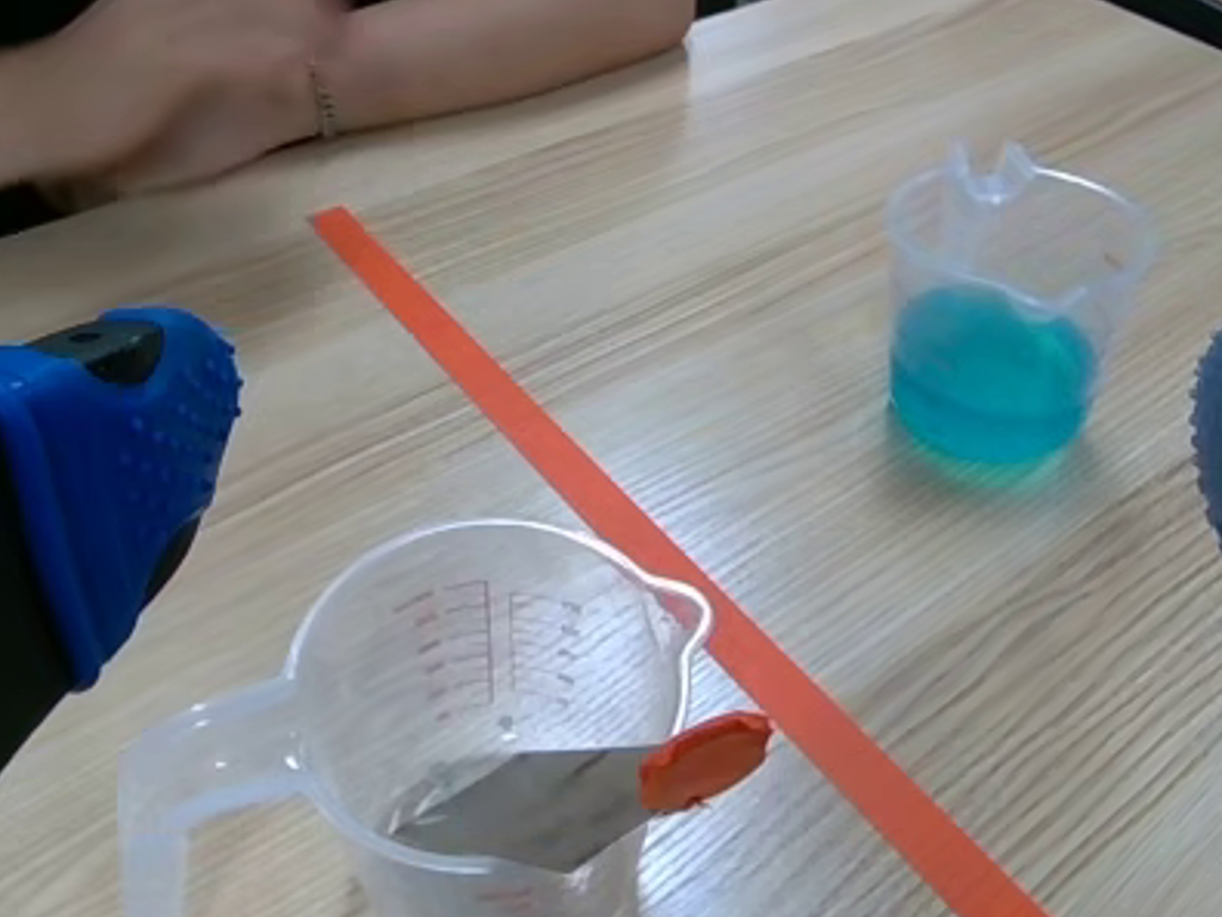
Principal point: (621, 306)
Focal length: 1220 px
<question>Give the position of the measuring cup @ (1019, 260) in the camera frame (x right, y down, z forward), in mm.</question>
<answer>(159, -19, 485)</answer>
